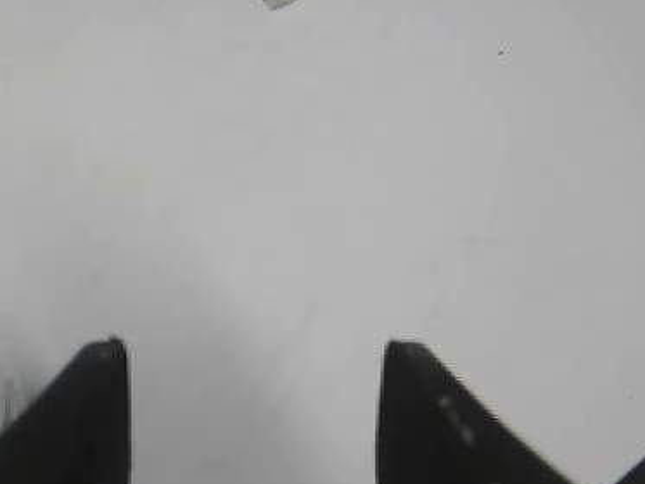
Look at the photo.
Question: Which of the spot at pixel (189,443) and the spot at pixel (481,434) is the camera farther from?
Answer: The spot at pixel (189,443).

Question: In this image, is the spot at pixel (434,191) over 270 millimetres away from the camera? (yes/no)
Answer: Yes.

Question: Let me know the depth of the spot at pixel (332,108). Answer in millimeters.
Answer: Approx. 393 millimetres.

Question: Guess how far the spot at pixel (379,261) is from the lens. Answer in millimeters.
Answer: Approx. 377 millimetres.

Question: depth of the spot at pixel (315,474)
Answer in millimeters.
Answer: Approx. 344 millimetres.

